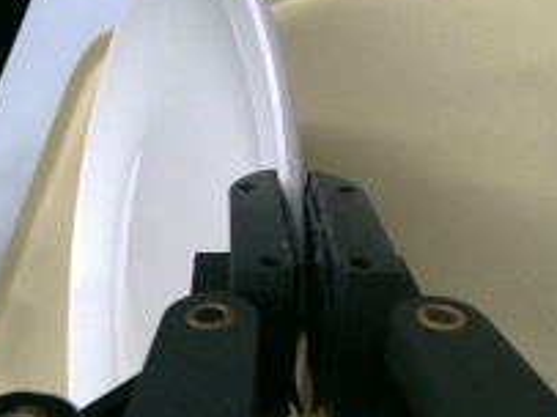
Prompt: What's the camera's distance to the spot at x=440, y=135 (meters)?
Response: approximately 0.169 m

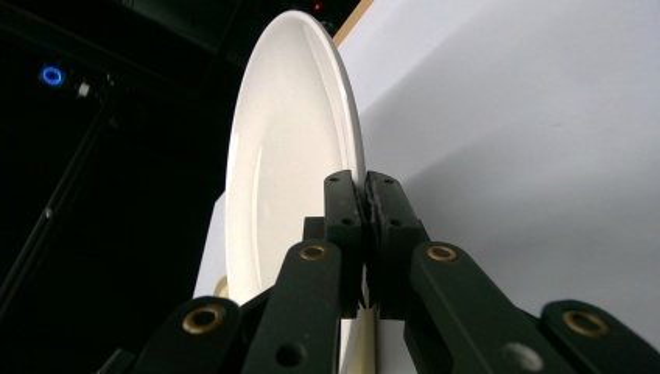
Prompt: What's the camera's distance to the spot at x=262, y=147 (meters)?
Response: approximately 0.240 m

